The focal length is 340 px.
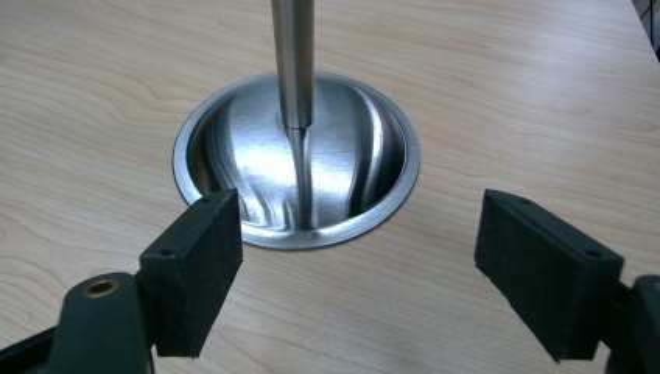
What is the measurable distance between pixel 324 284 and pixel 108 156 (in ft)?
0.489

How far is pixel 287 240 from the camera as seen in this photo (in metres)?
0.164

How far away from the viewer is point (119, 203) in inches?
7.01

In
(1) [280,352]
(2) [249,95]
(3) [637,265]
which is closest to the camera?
(1) [280,352]

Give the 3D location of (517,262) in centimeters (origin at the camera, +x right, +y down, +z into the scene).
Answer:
(4.6, 1.8, 8.2)

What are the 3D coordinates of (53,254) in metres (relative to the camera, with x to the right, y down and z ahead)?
(-0.131, 0.032, 0.159)

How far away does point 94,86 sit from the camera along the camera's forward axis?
0.782ft

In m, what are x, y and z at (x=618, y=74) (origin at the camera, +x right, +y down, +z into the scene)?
(0.230, -0.090, 0.268)

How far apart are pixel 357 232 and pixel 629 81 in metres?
0.261

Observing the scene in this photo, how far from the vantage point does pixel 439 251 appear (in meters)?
0.166

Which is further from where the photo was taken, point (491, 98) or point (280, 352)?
point (491, 98)

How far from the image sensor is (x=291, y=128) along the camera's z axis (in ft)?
0.657

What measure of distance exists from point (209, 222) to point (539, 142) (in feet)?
0.711

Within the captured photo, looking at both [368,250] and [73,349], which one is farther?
[368,250]

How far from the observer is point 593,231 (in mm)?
176

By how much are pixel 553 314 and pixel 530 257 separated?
0.040ft

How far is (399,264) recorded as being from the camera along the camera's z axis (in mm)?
162

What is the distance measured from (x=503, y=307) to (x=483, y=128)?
0.120m

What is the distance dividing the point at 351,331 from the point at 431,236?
6.3 cm

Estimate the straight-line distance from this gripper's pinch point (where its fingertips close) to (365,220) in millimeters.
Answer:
61

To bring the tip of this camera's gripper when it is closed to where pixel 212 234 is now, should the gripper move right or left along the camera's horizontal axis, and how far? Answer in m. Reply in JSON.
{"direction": "left", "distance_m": 0.036}

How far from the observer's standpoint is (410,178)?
0.189m

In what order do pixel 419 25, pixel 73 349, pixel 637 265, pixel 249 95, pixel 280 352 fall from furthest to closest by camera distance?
1. pixel 419 25
2. pixel 249 95
3. pixel 637 265
4. pixel 280 352
5. pixel 73 349

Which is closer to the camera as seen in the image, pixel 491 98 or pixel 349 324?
pixel 349 324

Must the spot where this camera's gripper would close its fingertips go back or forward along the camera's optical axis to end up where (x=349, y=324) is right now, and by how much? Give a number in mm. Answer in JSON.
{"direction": "forward", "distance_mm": 31}

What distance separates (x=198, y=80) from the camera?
24.6cm

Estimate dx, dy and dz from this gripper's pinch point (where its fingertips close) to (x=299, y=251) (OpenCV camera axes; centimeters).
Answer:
(-2.3, 2.5, 5.2)
